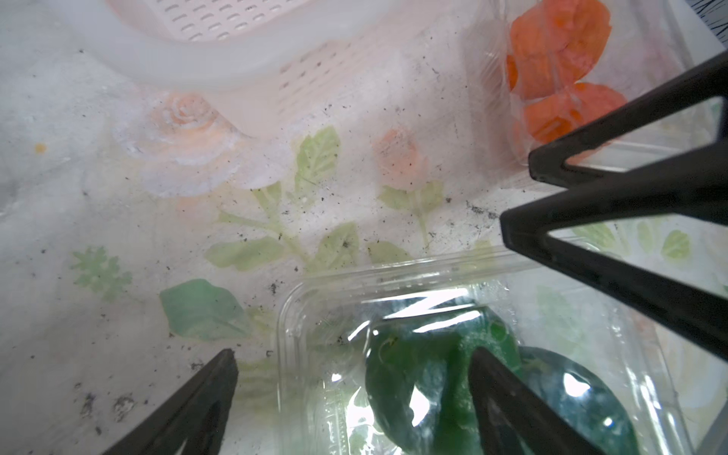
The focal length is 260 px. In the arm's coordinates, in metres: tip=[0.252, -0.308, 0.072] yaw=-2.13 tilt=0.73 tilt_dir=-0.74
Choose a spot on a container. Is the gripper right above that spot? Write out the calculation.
Container: pixel (339, 308)
Going straight down, the gripper lands at: (340, 335)
Offset right in the picture: about 0.000 m
Offset up in the picture: about 0.014 m
Picture right, in the arm's axes = (cos(yaw), sin(yaw)) = (cos(-2.13), sin(-2.13)) = (-0.531, -0.848)
Picture up, in the arm's axes = (-sin(yaw), cos(yaw)) = (0.848, -0.531)
Move = offset right * picture right + offset up * picture up = 0.000 * (-0.531, -0.848) + 0.014 * (0.848, -0.531) = (0.012, -0.007) m
Goal = tip + move = (0.252, -0.308) + (0.012, -0.007) = (0.264, -0.315) m
Distance to move = sqrt(0.012^2 + (-0.007)^2) = 0.014 m
Lined up (within 0.02 m)? 0.014 < 0.02, so yes
